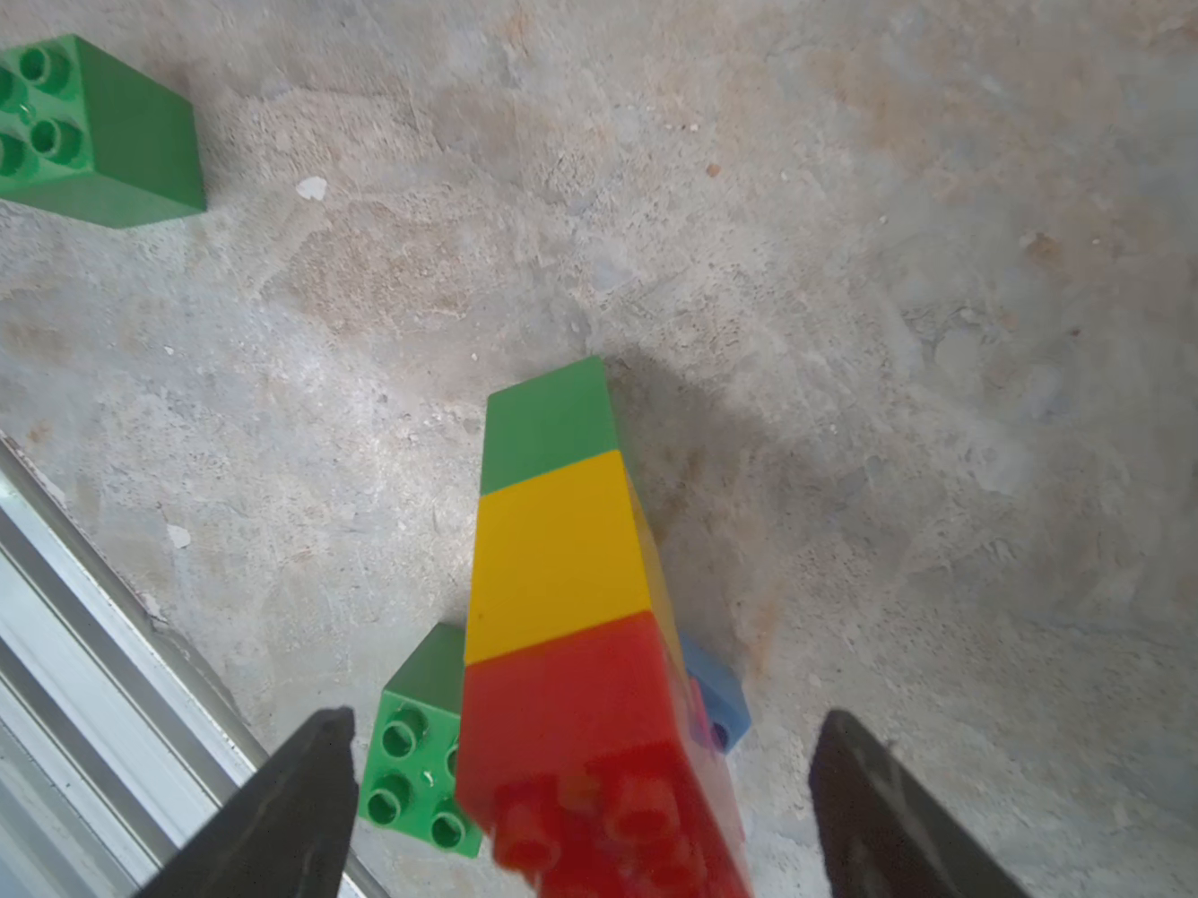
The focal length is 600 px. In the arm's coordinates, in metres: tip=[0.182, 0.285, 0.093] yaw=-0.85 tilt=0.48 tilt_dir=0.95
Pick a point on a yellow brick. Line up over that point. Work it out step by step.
Yellow brick: pixel (563, 567)
Spot straight below the gripper: (583, 733)
Gap right in the picture ≈ -0.004 m
Gap up in the picture ≈ 0.021 m
Picture right, in the arm's axes = (cos(yaw), sin(yaw)) = (cos(-0.85), sin(-0.85)) = (0.660, -0.751)
Picture up, in the arm's axes = (-sin(yaw), cos(yaw)) = (0.751, 0.660)
Move = gap right × picture right + gap up × picture up = -0.004 × (0.660, -0.751) + 0.021 × (0.751, 0.660) = (0.013, 0.017) m
Target = tip + move = (0.182, 0.285) + (0.013, 0.017) = (0.195, 0.302) m
Distance to move = √(0.013² + 0.017²) = 0.021 m
Lined up to begin with (within 0.02 m)? 0.021 ≥ 0.02, so no
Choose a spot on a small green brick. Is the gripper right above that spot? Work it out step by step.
Small green brick: pixel (551, 418)
Spot straight below the gripper: (583, 733)
Gap right in the picture ≈ -0.015 m
Gap up in the picture ≈ 0.044 m
Picture right, in the arm's axes = (cos(yaw), sin(yaw)) = (cos(-0.85), sin(-0.85)) = (0.660, -0.751)
Picture up, in the arm's axes = (-sin(yaw), cos(yaw)) = (0.751, 0.660)
Move = gap right × picture right + gap up × picture up = -0.015 × (0.660, -0.751) + 0.044 × (0.751, 0.660) = (0.023, 0.040) m
Target = tip + move = (0.182, 0.285) + (0.023, 0.040) = (0.205, 0.325) m
Distance to move = √(0.023² + 0.040²) = 0.046 m
Lined up (within 0.02 m)? 0.046 ≥ 0.02, so no
